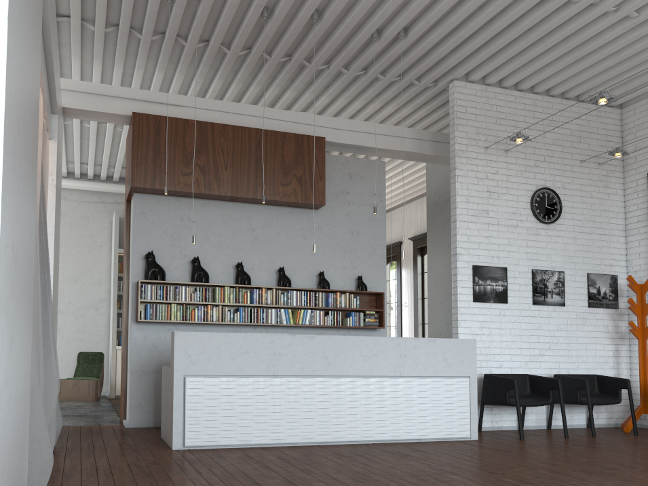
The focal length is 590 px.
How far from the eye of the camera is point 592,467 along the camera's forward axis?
206 inches

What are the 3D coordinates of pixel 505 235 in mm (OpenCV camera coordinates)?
(2384, -74, 8191)

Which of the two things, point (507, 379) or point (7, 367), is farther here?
point (507, 379)

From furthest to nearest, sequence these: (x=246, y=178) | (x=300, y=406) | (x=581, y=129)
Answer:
(x=581, y=129) > (x=246, y=178) > (x=300, y=406)

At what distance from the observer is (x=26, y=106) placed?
2.77 m

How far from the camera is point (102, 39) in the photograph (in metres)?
7.01

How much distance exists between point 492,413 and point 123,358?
4804 millimetres

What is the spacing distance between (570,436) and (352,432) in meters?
2.93

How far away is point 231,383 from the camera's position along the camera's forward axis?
573 cm

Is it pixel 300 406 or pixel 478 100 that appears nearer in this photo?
pixel 300 406

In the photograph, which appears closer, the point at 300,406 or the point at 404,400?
the point at 300,406

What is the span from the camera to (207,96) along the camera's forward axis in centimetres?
861

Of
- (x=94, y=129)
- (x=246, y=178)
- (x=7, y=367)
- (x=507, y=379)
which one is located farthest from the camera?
(x=94, y=129)

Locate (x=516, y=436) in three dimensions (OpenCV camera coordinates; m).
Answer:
(2.27, 2.30, 7.14)

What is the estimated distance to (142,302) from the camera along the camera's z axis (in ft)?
23.4

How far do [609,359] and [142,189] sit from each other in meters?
6.69

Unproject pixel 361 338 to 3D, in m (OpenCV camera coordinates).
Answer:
(0.39, 1.02, 6.37)

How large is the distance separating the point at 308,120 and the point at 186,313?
3197mm

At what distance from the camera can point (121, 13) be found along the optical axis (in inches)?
261

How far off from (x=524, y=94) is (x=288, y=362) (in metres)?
5.19

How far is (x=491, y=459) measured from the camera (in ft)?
17.8

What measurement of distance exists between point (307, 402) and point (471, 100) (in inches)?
185

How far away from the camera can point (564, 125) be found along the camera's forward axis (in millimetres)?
8880
